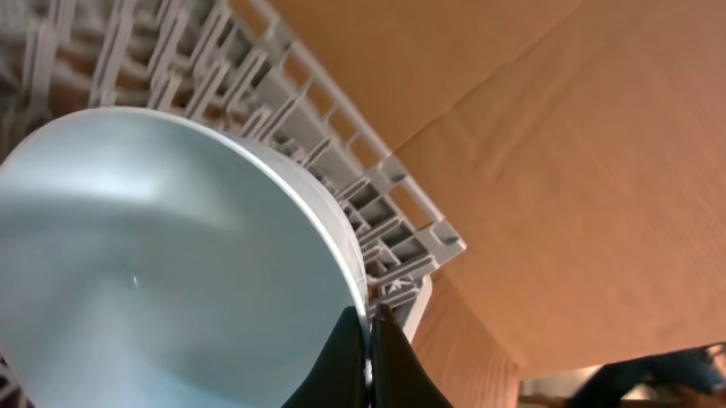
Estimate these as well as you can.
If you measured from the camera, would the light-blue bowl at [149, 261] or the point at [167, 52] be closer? the light-blue bowl at [149, 261]
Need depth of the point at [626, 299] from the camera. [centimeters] about 46 centimetres
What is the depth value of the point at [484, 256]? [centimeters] about 52 centimetres
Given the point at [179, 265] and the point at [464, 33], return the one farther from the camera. the point at [464, 33]
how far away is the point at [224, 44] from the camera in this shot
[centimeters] about 40 centimetres
